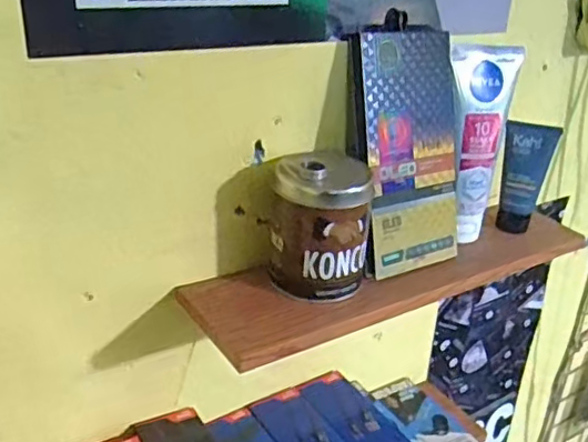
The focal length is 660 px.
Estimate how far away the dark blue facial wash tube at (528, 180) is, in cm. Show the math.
Edge pixels: (534, 123), (519, 233)
Real size ≈ 10.9 cm
Apparent size = √((534 − 519)² + (233 − 123)²) = 111 px
Distance from the camera = focal length × real size ÷ apparent size = 660 × 10.9 ÷ 111 = 64.8 cm
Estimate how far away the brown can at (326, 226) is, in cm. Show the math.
Edge pixels: (319, 150), (319, 301)
Real size ≈ 11.6 cm
Apparent size = 301 − 150 = 151 px
Distance from the camera = focal length × real size ÷ apparent size = 660 × 11.6 ÷ 151 = 50.7 cm
